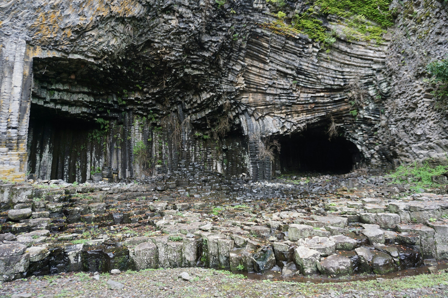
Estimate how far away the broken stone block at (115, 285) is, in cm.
330.7
